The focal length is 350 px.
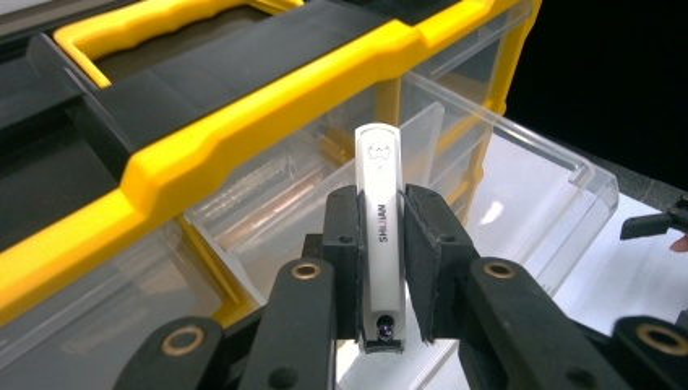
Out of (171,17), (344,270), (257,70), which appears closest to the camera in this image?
(344,270)

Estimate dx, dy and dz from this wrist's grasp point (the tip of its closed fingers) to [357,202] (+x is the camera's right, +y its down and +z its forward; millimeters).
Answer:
(-6, -6, -20)

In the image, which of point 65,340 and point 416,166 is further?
point 416,166

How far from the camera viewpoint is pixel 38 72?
0.166 m

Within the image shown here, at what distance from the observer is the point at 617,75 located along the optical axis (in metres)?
0.835

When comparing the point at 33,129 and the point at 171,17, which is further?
the point at 171,17

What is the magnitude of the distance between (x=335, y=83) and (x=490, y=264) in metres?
0.096

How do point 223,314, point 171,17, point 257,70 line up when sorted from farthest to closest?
point 171,17 > point 223,314 > point 257,70

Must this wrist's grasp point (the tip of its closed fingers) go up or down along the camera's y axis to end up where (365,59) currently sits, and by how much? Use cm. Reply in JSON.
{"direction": "up", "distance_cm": 6.4}

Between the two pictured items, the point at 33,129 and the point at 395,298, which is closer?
the point at 395,298

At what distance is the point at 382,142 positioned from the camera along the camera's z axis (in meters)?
0.099

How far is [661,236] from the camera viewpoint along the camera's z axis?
43.6cm

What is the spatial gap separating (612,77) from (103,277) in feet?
3.532

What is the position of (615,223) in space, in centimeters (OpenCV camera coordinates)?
(35.2, 3.6, 45.2)

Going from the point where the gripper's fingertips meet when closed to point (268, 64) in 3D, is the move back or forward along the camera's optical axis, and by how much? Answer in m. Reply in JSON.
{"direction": "forward", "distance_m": 0.028}

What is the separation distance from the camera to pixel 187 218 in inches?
4.66

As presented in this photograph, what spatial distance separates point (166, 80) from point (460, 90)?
18.3cm

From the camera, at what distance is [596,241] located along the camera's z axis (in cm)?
43.7

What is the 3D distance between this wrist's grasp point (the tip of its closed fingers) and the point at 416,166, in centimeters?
7.6

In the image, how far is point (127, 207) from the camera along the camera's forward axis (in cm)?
10.7

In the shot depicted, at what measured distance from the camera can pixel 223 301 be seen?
0.176m

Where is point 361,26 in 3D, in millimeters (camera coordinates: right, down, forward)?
(8, -76, 158)

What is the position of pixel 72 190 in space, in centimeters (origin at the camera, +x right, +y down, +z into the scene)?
(-8.9, -0.1, 11.4)

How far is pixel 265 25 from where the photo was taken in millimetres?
166

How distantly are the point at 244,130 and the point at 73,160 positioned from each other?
6.2cm

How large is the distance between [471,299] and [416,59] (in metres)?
0.125

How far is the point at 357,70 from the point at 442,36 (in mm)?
55
